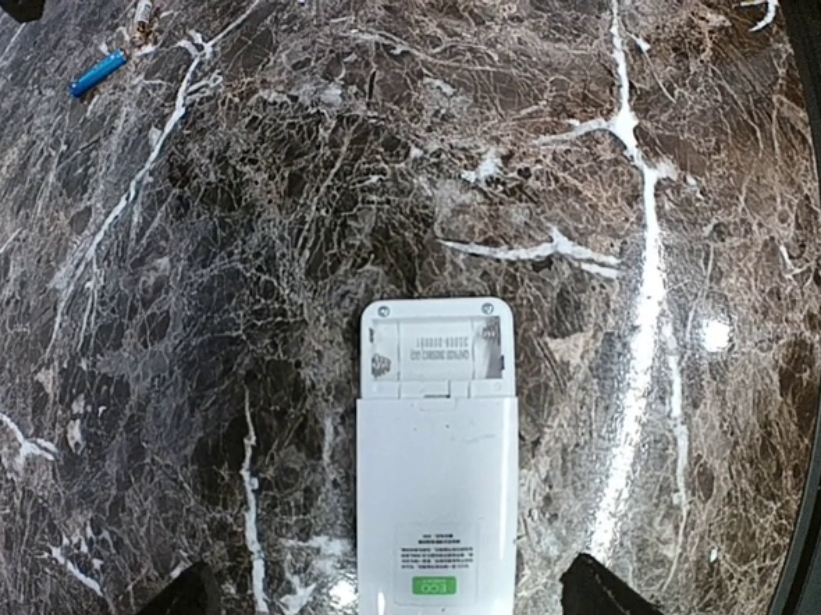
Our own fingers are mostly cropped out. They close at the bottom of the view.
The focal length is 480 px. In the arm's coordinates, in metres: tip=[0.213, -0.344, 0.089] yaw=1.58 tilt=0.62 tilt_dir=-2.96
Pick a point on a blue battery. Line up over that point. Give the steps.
Blue battery: at (117, 59)
Spot straight below the gripper: (414, 530)
Error right in the image: about -0.169 m
Error up in the image: about 0.246 m
Image right, in the arm's axes = (cos(yaw), sin(yaw)) = (cos(1.58), sin(1.58)) = (-0.009, 1.000)
Image up, in the arm's axes = (-sin(yaw), cos(yaw)) = (-1.000, -0.009)
Move = error right * image right + error up * image up = -0.169 * (-0.009, 1.000) + 0.246 * (-1.000, -0.009) = (-0.244, -0.171) m
Target = tip + move = (0.213, -0.344) + (-0.244, -0.171) = (-0.031, -0.515) m
Distance to move = sqrt((-0.244)^2 + (-0.171)^2) = 0.298 m
Already lined up (within 0.02 m)? 0.298 >= 0.02, so no
